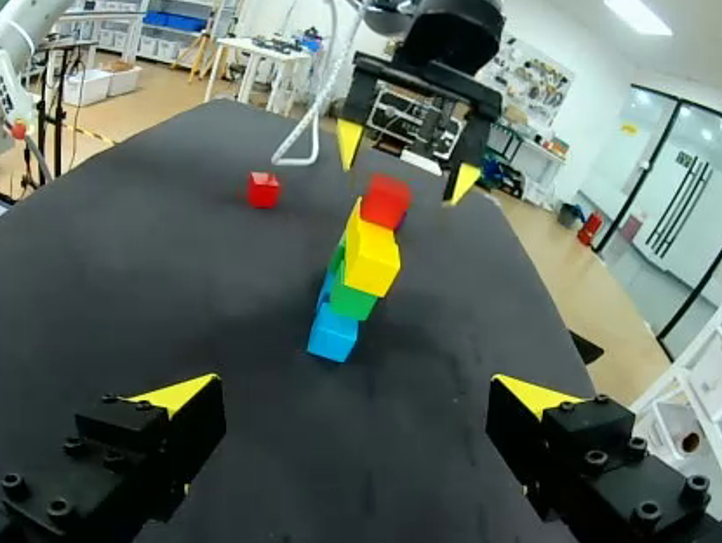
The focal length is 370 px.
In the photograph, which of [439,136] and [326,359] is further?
[439,136]

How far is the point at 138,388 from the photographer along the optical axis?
7.61 inches

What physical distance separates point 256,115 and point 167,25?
4188mm

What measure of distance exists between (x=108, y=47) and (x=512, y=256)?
5.074 m

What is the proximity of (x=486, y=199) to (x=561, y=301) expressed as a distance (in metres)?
2.004

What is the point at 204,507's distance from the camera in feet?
0.511

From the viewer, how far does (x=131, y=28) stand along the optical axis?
2.733m

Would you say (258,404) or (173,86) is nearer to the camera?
(258,404)

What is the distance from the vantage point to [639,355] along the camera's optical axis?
7.330 ft

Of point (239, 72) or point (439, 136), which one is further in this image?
point (239, 72)

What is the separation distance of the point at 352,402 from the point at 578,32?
16.684ft

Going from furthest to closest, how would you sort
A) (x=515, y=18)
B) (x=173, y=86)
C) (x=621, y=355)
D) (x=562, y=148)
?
(x=562, y=148) → (x=515, y=18) → (x=173, y=86) → (x=621, y=355)

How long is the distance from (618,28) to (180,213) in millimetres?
4948

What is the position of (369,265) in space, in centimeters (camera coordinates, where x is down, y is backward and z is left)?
(-0.4, -24.9, -0.6)

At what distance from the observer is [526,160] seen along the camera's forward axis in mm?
4232

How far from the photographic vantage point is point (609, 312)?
8.663 feet

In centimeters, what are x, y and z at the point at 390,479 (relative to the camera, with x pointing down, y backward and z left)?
(13.7, -21.3, -1.9)

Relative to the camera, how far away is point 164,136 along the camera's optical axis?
46.9cm

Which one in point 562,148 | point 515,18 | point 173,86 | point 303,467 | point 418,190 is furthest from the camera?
point 562,148

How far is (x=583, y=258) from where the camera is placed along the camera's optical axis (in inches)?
136.86

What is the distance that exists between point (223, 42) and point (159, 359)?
7.627 ft

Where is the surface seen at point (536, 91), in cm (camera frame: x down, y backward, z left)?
(-223.2, -382.3, -219.9)

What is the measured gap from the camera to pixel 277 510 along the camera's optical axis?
17.2 cm
